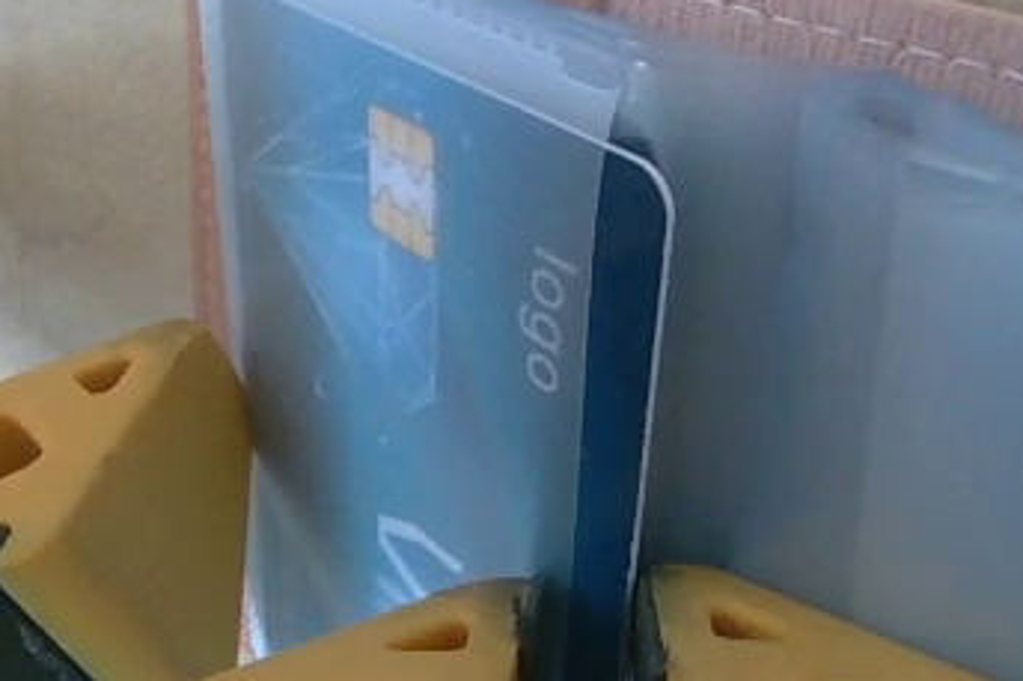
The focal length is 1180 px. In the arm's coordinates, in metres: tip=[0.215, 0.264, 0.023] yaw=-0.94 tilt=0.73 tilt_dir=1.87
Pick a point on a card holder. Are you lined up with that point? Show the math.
Card holder: at (979, 63)
Going straight down, the gripper lands at: (612, 610)
Offset right in the picture ≈ 0.024 m
Offset up in the picture ≈ 0.046 m
Picture right, in the arm's axes = (cos(yaw), sin(yaw)) = (cos(-0.94), sin(-0.94)) = (0.590, -0.808)
Picture up, in the arm's axes = (-sin(yaw), cos(yaw)) = (0.808, 0.590)
Move = offset right * picture right + offset up * picture up = 0.024 * (0.590, -0.808) + 0.046 * (0.808, 0.590) = (0.051, 0.008) m
New position = tip + move = (0.215, 0.264) + (0.051, 0.008) = (0.266, 0.272) m
Distance to move = sqrt(0.051^2 + 0.008^2) = 0.052 m
Lined up (within 0.02 m)? 0.052 >= 0.02, so no
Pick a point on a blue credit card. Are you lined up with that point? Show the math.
Blue credit card: at (426, 298)
Going straight down, the gripper lands at: (612, 610)
Offset right in the picture ≈ -0.023 m
Offset up in the picture ≈ 0.022 m
Picture right, in the arm's axes = (cos(yaw), sin(yaw)) = (cos(-0.94), sin(-0.94)) = (0.590, -0.808)
Picture up, in the arm's axes = (-sin(yaw), cos(yaw)) = (0.808, 0.590)
Move = offset right * picture right + offset up * picture up = -0.023 * (0.590, -0.808) + 0.022 * (0.808, 0.590) = (0.004, 0.032) m
New position = tip + move = (0.215, 0.264) + (0.004, 0.032) = (0.219, 0.296) m
Distance to move = sqrt(0.004^2 + 0.032^2) = 0.032 m
Lined up (within 0.02 m)? 0.032 >= 0.02, so no
